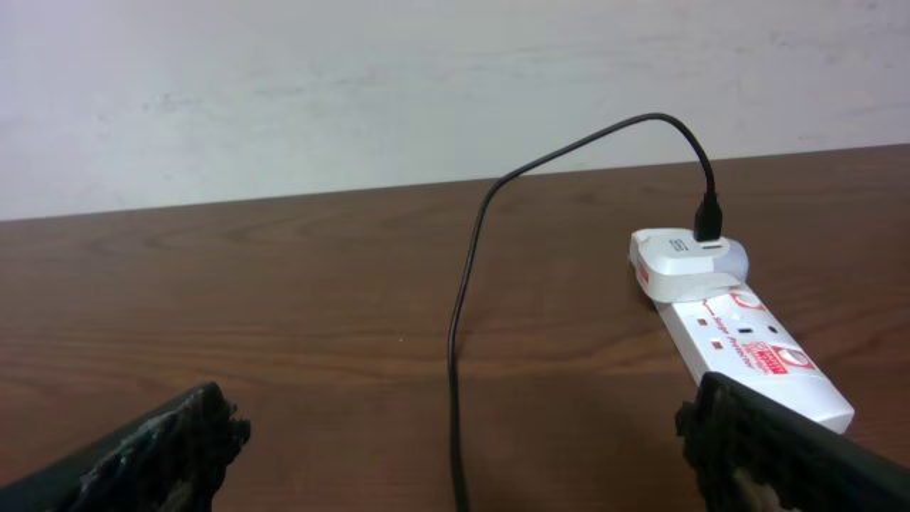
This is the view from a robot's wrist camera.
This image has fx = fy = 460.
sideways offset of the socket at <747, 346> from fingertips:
18.3 cm to the right.
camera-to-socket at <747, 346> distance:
28.4 cm.
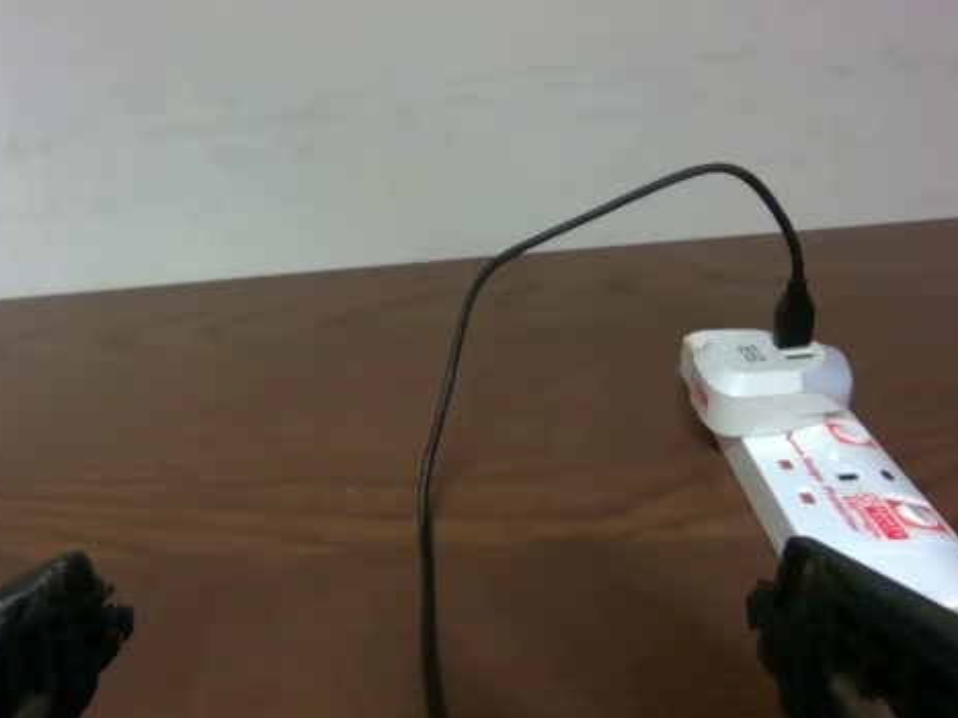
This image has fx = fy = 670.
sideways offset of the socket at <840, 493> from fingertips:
18.0 cm to the right.
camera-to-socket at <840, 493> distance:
28.7 cm.
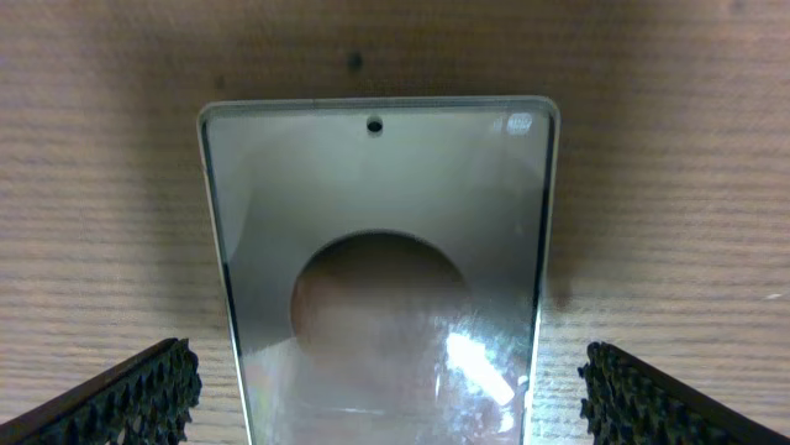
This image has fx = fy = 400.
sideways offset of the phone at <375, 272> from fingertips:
0.4 cm to the left.
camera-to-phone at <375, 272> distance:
9.8 cm.
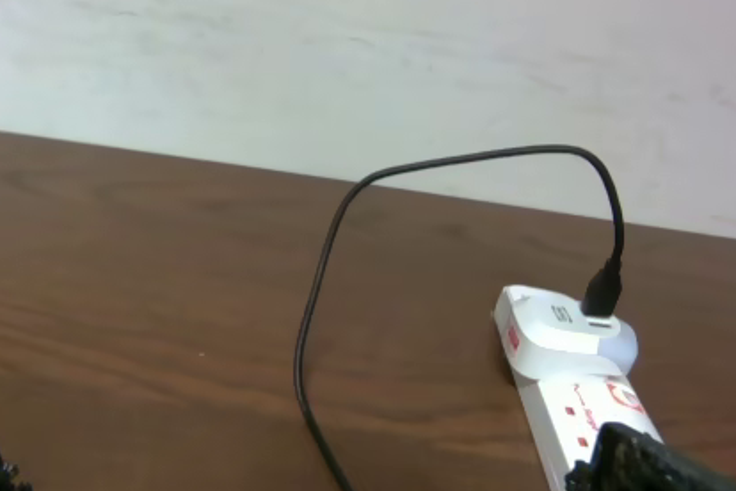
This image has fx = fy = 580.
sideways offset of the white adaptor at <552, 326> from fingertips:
15.7 cm to the right.
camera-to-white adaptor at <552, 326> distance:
34.1 cm.
